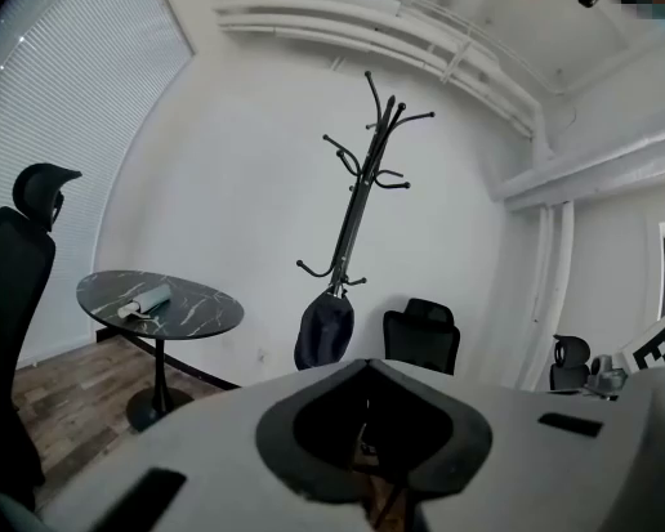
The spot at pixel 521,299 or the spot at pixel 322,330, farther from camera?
The spot at pixel 521,299

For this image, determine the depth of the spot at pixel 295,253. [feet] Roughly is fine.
4 ft

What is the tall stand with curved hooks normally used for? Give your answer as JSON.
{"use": "hanging coats, hats and bags"}

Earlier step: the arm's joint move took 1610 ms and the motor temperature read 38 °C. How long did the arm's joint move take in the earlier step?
The joint move took 1610 ms.

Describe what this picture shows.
A wide-angle view of an office-like room with a coat rack, a small round marble-patterned table, black chairs with headrests and window blinds, with dark gripper jaws over a pale surface in the foreground.

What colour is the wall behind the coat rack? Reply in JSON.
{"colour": "white"}

